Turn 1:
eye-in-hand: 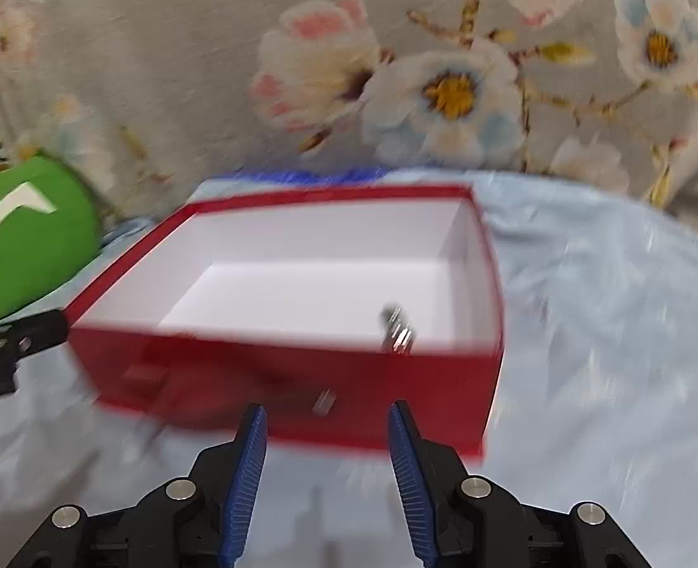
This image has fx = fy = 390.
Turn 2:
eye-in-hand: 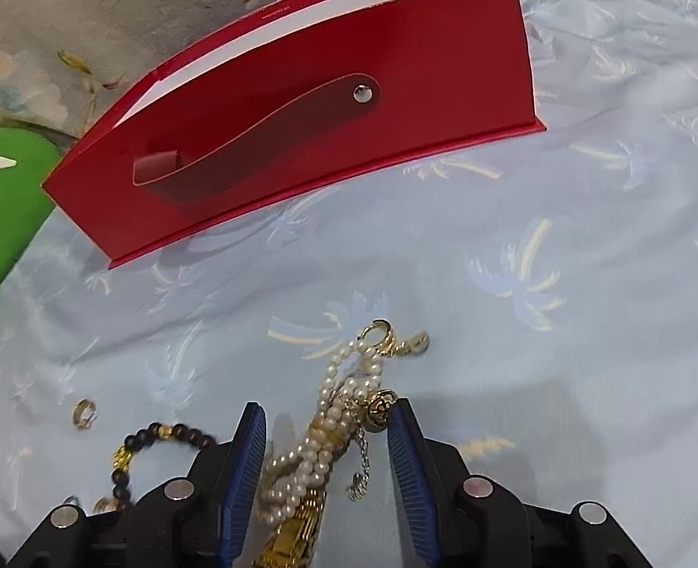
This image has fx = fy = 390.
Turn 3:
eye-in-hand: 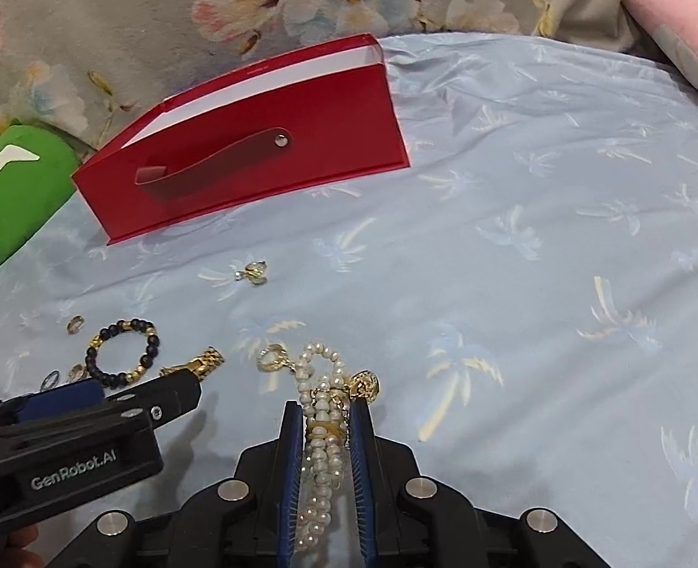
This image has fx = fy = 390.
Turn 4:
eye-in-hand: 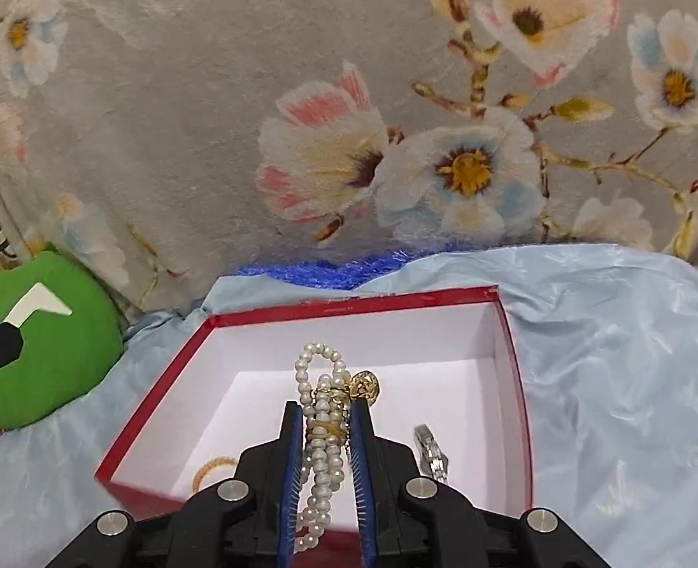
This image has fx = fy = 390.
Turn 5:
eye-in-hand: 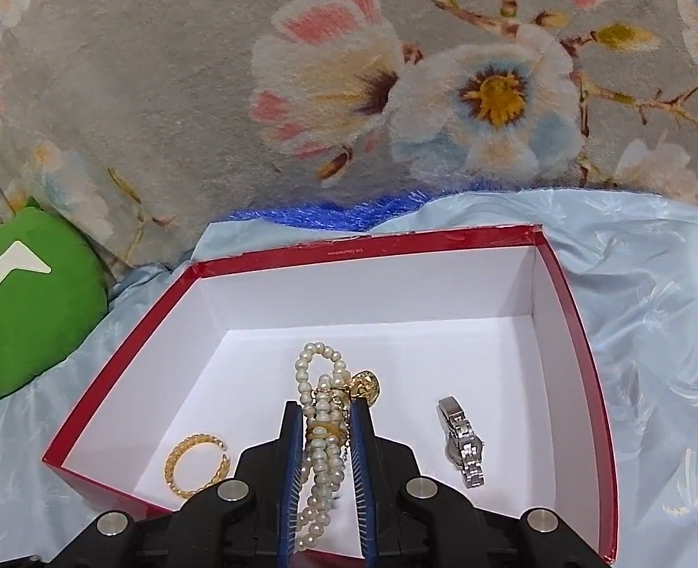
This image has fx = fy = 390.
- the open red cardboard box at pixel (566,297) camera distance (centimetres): 21.3
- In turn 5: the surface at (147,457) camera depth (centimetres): 28.1
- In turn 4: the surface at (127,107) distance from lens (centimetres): 41.6
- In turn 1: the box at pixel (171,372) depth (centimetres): 23.8
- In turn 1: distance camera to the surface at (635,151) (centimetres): 42.2
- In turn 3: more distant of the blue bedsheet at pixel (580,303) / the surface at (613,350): blue bedsheet at pixel (580,303)
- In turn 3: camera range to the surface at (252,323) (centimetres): 21.9
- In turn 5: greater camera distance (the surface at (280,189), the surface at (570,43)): surface at (280,189)
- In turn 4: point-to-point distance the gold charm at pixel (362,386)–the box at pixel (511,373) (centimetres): 18.4
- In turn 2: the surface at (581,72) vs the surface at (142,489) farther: surface at (581,72)
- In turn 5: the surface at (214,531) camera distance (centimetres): 5.9
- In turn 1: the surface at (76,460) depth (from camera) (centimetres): 23.6
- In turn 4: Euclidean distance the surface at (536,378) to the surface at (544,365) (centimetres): 1.9
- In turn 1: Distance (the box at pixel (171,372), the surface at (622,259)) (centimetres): 45.4
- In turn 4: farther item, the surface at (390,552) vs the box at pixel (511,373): box at pixel (511,373)
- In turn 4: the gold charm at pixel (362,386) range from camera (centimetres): 13.4
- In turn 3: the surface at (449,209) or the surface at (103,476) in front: surface at (103,476)
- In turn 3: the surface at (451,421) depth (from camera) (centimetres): 14.7
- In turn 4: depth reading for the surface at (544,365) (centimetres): 36.0
